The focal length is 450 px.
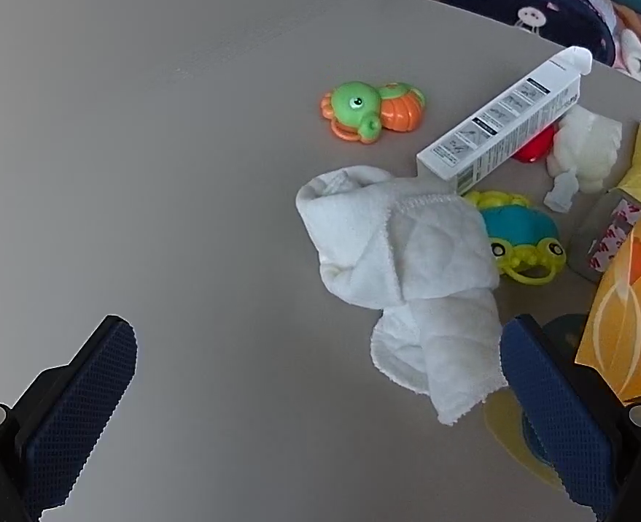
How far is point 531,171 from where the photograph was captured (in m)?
0.281

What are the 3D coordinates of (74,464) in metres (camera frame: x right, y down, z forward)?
(-0.049, 0.043, 0.075)

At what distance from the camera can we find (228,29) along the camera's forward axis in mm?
380

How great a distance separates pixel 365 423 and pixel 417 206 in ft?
0.311

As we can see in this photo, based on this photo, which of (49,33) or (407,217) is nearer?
(407,217)

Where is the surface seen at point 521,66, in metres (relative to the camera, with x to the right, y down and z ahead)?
(0.196, -0.182, 0.376)

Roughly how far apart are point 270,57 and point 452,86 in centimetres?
16.2

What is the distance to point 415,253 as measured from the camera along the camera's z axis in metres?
0.176

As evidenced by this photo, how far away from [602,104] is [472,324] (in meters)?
0.310

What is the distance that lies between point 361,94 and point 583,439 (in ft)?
0.847

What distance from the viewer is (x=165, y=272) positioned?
231 millimetres

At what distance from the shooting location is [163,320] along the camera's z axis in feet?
0.702

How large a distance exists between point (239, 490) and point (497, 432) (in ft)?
0.372

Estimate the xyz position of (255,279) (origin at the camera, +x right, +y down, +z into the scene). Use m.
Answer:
(-0.033, 0.010, 0.231)

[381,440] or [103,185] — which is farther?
[103,185]

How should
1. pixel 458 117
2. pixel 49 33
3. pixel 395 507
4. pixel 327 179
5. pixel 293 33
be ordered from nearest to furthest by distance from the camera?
pixel 395 507 → pixel 327 179 → pixel 49 33 → pixel 458 117 → pixel 293 33

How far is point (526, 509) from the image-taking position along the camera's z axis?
159mm

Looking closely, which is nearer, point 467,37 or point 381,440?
point 381,440

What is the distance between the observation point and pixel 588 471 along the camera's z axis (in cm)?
6.6

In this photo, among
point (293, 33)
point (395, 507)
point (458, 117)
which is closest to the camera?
point (395, 507)

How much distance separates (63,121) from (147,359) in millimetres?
206

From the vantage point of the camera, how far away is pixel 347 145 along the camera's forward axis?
29.5 centimetres

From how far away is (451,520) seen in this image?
159mm
